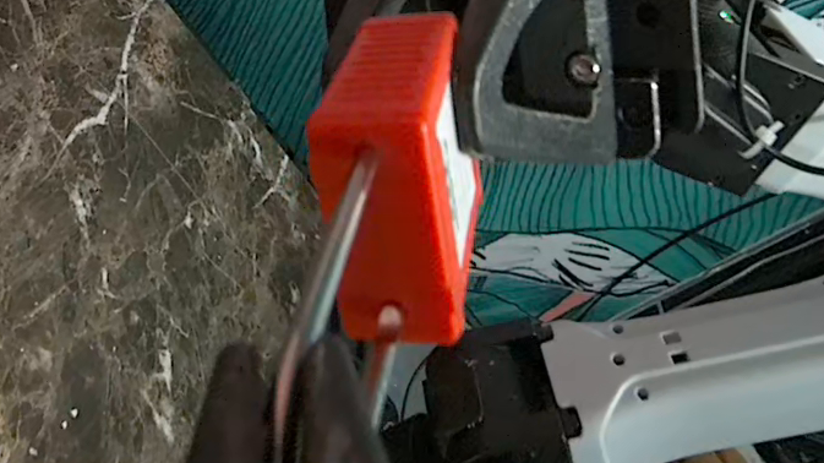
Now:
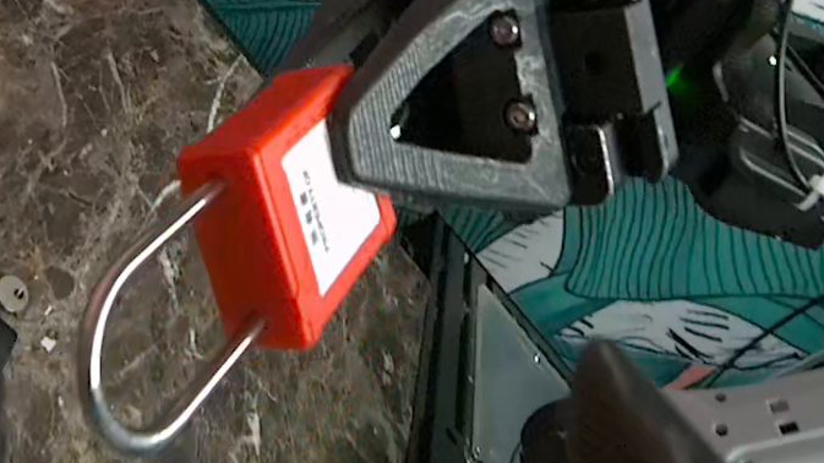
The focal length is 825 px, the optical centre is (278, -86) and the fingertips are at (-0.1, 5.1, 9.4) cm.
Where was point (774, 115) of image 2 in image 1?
[735, 67]
